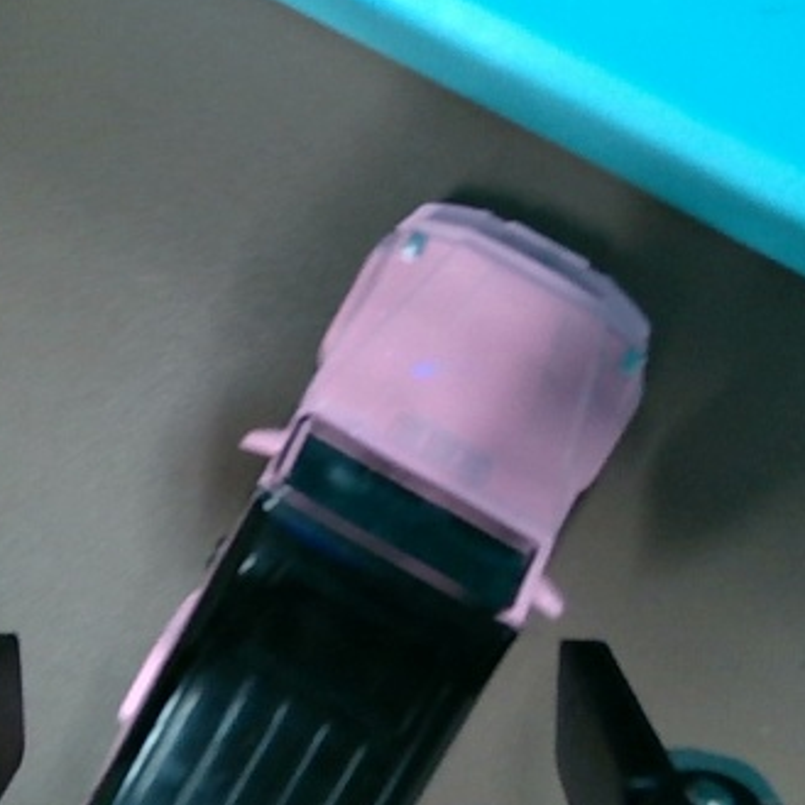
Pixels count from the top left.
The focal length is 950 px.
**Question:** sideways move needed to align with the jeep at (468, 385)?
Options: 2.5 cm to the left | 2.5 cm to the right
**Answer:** 2.5 cm to the right

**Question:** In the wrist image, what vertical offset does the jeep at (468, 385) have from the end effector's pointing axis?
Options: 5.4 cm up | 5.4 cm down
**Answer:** 5.4 cm up

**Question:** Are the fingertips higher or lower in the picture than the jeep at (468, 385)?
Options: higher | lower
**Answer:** lower

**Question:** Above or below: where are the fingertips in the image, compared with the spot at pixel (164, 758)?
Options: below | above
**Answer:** above

